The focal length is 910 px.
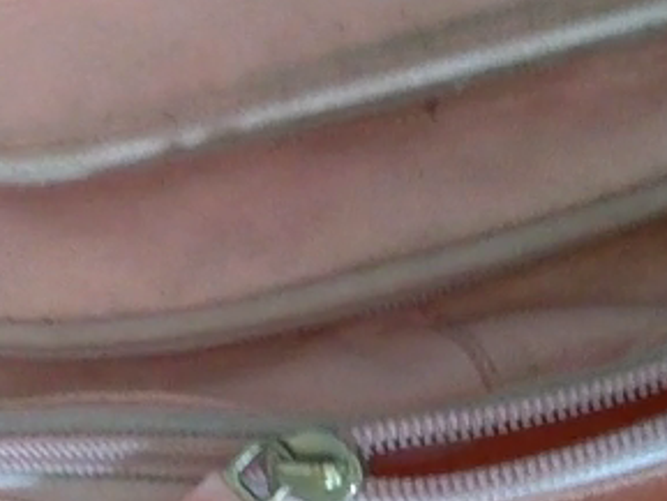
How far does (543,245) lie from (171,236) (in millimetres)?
61

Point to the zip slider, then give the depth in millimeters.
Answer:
(296,469), 120 millimeters

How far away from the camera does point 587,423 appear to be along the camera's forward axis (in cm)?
12.6

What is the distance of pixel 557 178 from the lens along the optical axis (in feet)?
0.503

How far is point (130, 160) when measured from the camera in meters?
0.143

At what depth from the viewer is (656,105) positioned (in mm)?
159

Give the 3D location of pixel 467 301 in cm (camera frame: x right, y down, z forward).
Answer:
(2.2, 0.9, 15.9)

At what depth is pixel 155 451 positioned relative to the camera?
128mm

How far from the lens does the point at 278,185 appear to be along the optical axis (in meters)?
0.154

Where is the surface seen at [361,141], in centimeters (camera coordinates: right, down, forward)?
(0.4, -1.8, 15.6)

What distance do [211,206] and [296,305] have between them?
2.2 centimetres

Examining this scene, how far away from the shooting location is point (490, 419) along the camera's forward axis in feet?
0.403

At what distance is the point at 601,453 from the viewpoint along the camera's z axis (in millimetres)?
125

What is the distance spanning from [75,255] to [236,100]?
38mm
